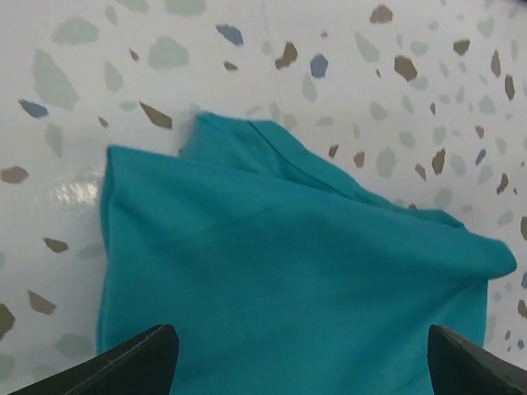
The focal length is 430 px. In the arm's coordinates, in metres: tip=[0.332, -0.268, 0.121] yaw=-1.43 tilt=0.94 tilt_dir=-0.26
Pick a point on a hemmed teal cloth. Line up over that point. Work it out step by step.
Hemmed teal cloth: at (301, 287)
Where the gripper would land: (235, 310)
Error right in the picture ≈ 0.037 m
Error up in the picture ≈ 0.011 m
Picture right, in the arm's axes = (cos(yaw), sin(yaw)) = (cos(-1.43), sin(-1.43)) = (0.140, -0.990)
Picture up, in the arm's axes = (-sin(yaw), cos(yaw)) = (0.990, 0.140)
Move = error right × picture right + error up × picture up = 0.037 × (0.140, -0.990) + 0.011 × (0.990, 0.140) = (0.016, -0.035) m
Target = tip + move = (0.332, -0.268) + (0.016, -0.035) = (0.348, -0.303) m
Length of the move = √(0.016² + (-0.035)²) = 0.038 m
Lined up before moving (within 0.02 m)? 0.038 ≥ 0.02, so no
